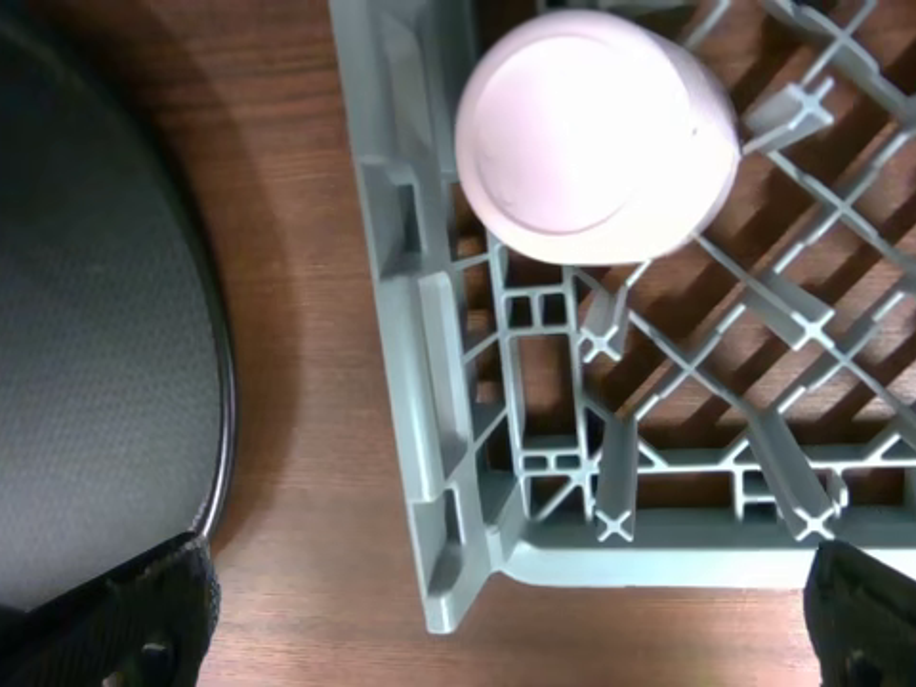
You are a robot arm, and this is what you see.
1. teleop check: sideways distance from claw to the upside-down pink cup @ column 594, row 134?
right by 2.0 centimeters
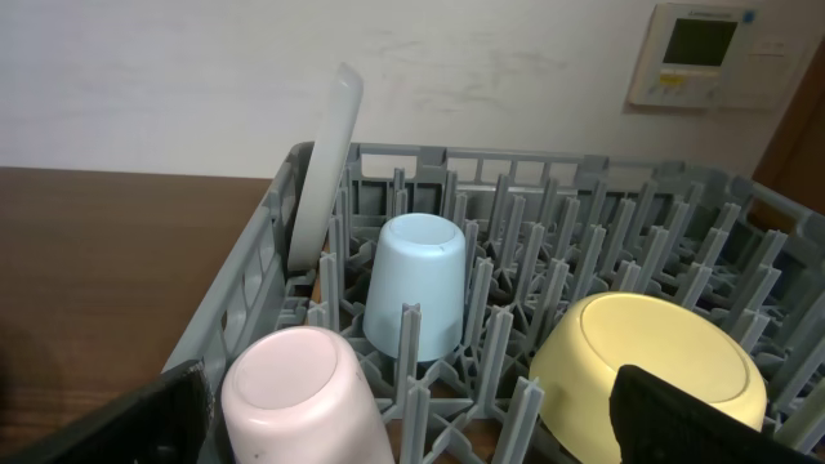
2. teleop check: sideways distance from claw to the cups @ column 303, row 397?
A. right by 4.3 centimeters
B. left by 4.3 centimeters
B.
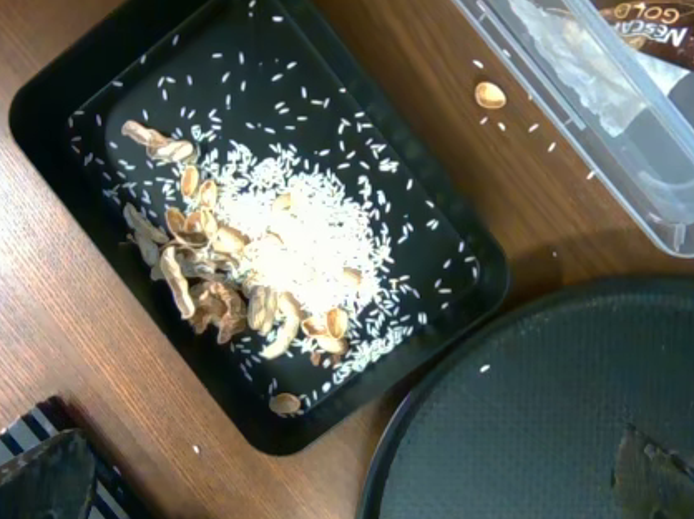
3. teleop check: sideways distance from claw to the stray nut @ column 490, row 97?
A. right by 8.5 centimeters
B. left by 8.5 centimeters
A.
